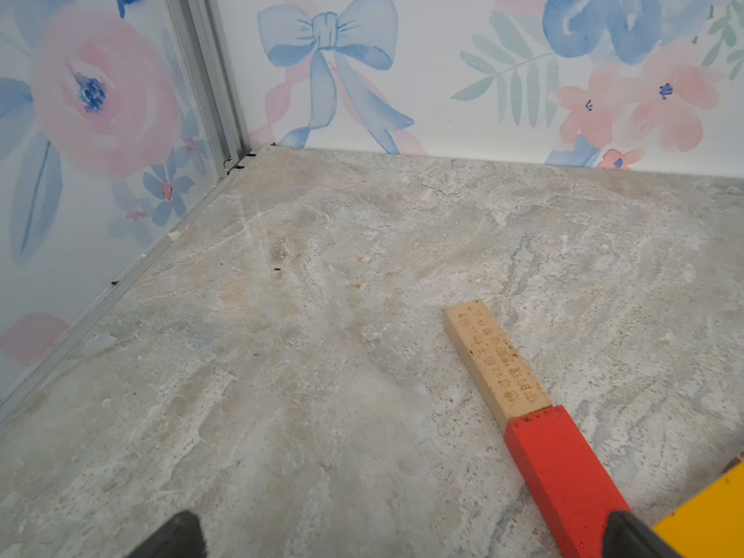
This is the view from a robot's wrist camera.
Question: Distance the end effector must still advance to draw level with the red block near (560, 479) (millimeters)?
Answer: 59

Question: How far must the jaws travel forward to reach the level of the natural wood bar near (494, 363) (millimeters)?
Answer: 115

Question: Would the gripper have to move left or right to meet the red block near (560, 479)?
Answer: right

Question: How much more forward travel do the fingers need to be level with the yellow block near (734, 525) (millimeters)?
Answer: 42

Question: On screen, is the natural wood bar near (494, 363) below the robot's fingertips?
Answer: nope

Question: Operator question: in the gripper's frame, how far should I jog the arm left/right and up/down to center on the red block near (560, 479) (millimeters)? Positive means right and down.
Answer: [64, 55]

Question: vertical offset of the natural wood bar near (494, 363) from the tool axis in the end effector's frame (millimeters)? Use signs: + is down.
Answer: 42

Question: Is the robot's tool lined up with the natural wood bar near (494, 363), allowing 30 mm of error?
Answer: nope

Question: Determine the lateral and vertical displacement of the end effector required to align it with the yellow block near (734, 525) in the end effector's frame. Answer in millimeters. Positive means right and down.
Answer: [126, 59]

